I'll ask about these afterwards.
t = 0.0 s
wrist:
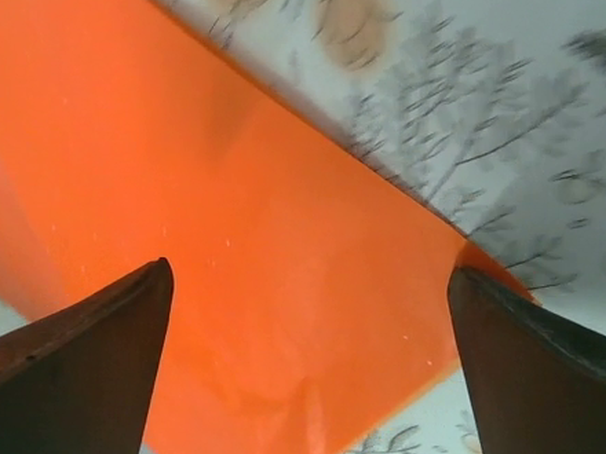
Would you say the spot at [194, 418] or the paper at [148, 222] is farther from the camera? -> The spot at [194, 418]
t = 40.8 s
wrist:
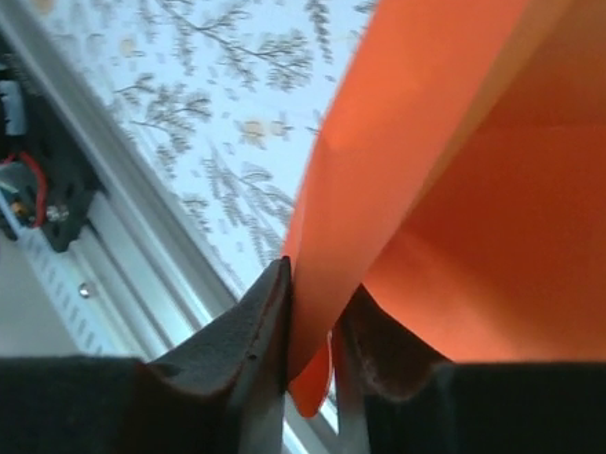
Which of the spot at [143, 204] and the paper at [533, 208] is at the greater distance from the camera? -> The spot at [143, 204]
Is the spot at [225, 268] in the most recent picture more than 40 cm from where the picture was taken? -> No
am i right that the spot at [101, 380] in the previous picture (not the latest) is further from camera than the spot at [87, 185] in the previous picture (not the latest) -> No
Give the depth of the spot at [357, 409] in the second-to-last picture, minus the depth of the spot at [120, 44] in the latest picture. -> -6.7 cm
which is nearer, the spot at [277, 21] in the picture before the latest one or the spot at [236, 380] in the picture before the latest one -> The spot at [277, 21] in the picture before the latest one
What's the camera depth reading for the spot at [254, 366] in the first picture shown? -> 23.7 cm
